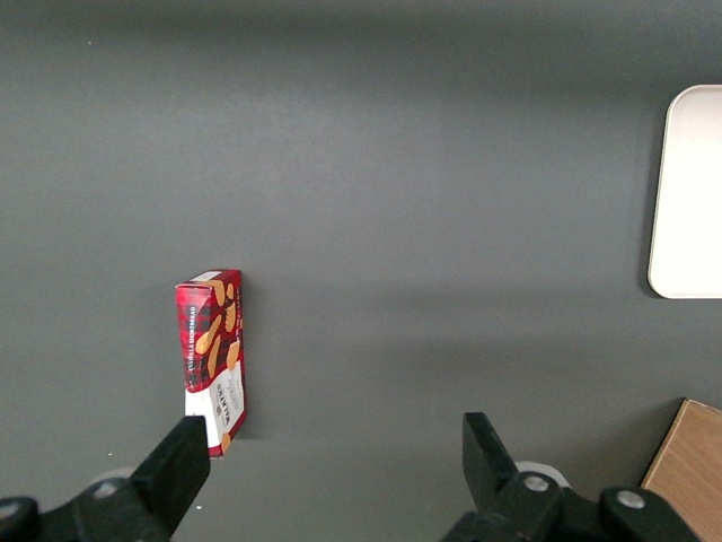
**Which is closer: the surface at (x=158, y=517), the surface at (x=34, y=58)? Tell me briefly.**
The surface at (x=158, y=517) is nearer the lens.

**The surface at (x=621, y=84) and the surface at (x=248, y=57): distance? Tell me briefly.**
Around 43.9 centimetres, point to point.

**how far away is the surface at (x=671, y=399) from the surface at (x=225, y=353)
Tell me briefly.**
Roughly 57.8 centimetres.

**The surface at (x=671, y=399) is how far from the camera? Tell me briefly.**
I'd estimate 57.7 centimetres.

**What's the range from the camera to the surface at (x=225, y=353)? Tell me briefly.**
I'd estimate 50.3 centimetres.

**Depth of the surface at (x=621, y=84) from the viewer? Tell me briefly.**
Depth: 51.6 centimetres.

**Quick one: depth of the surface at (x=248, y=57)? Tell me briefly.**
Roughly 50.3 centimetres from the viewpoint.

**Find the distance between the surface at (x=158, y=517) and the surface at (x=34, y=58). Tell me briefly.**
About 59.7 centimetres, straight-line.

